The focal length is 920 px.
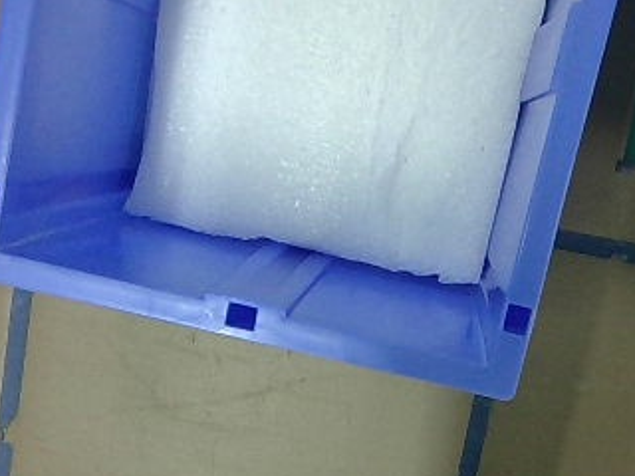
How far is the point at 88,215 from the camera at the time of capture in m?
0.40

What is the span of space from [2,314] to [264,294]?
0.20 meters

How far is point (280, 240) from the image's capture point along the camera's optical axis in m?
0.43

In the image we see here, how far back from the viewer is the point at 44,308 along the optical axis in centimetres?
48.3

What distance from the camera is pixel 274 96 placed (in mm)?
421

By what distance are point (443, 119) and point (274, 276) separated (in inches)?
4.12

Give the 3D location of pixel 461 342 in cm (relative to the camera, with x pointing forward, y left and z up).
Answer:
(34.3, -5.4, -3.9)

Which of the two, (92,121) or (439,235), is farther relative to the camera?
(439,235)

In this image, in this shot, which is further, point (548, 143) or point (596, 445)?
point (596, 445)

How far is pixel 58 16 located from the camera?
343 mm

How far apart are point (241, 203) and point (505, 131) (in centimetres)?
12.4

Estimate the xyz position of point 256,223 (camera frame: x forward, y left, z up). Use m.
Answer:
(0.428, 0.027, 0.007)

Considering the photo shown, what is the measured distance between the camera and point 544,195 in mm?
307

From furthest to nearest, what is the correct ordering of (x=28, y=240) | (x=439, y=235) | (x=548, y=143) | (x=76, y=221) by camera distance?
(x=439, y=235)
(x=76, y=221)
(x=28, y=240)
(x=548, y=143)

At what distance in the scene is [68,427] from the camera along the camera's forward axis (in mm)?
490

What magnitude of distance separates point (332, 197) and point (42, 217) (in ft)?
0.41

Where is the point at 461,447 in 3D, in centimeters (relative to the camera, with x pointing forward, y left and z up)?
(46.4, -7.4, -10.8)

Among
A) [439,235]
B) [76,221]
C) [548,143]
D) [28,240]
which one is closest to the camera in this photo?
[548,143]

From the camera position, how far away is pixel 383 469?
1.546ft

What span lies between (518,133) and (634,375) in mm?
143

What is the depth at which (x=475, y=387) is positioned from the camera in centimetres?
31.8

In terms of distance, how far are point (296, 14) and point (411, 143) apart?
0.08 meters

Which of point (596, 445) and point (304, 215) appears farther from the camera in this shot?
point (596, 445)
